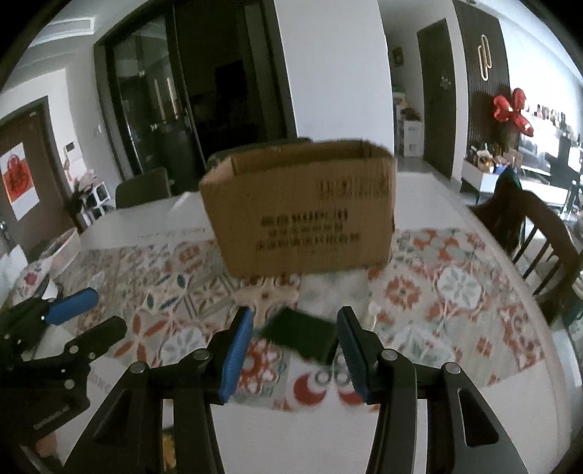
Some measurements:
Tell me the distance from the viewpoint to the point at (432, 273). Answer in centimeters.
27.9
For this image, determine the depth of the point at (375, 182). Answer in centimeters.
22.9
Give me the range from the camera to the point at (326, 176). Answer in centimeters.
22.8
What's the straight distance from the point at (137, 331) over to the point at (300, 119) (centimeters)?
130.1
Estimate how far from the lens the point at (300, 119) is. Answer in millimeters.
1167
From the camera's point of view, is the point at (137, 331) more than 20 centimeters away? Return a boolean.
true
